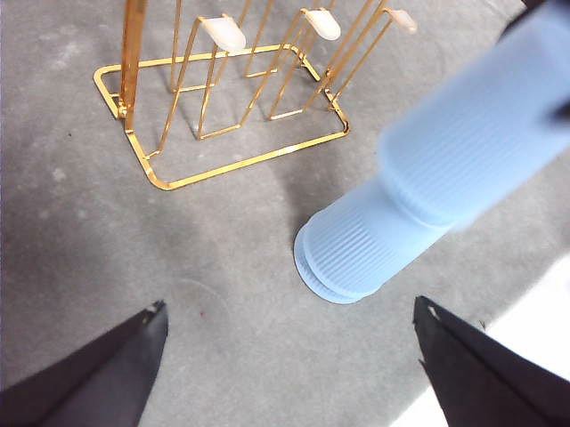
Query: If you numbered the raised cup and the cupholder from left to right, which would get number 1: the raised cup or the cupholder?
Result: the cupholder
Query: If some code reports x(the cupholder) > x(the raised cup) for this photo, which way across the image, left or right, does its x-axis run?
Result: left
Query: To bring the camera into contact with one of the raised cup or the cupholder, which needs more travel?
Result: the cupholder
